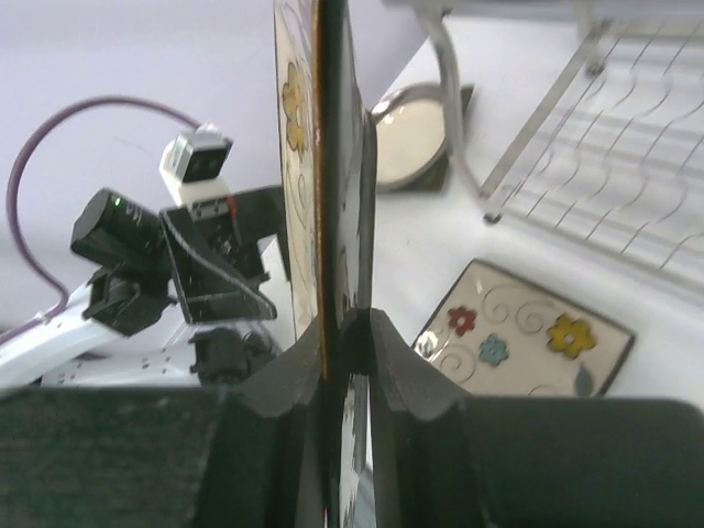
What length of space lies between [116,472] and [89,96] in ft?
2.535

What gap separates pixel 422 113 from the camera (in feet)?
2.431

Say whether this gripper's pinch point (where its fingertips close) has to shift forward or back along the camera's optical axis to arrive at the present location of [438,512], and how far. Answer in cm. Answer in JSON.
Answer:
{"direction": "back", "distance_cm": 10.6}

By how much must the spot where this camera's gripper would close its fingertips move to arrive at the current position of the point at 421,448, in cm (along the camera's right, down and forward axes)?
(0.9, 0.2, -10.2)

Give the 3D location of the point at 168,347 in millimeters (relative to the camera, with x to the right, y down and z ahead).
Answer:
(-260, 109, 601)

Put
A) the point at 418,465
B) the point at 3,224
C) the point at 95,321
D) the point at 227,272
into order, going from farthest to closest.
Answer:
the point at 3,224 → the point at 95,321 → the point at 227,272 → the point at 418,465

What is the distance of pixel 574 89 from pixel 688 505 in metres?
0.709

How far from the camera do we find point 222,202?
40.3 centimetres

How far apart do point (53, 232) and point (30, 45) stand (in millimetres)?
277

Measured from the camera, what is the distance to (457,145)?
0.468 metres

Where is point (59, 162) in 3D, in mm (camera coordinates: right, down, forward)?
(-456, -167, 659)

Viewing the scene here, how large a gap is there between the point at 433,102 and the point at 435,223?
0.757 ft

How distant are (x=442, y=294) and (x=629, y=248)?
229 millimetres

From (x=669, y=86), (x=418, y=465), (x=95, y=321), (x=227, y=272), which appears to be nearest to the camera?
(x=418, y=465)

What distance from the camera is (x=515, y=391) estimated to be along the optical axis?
48.0 centimetres

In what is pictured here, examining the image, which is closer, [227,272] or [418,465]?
[418,465]

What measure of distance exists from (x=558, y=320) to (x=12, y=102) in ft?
2.552

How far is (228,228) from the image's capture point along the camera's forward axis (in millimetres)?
410

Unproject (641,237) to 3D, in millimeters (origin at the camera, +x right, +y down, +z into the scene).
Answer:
(324, -37, 477)

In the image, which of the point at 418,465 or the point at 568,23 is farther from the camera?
the point at 568,23

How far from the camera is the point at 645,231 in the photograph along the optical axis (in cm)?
47.7

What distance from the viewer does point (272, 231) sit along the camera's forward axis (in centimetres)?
43.8

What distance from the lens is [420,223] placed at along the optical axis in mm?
675

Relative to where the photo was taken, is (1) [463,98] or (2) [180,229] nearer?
(2) [180,229]

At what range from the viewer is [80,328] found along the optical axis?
462 mm

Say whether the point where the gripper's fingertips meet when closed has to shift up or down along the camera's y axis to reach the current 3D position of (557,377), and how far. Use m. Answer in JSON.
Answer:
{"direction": "down", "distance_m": 0.099}

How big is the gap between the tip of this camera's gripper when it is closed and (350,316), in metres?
0.022
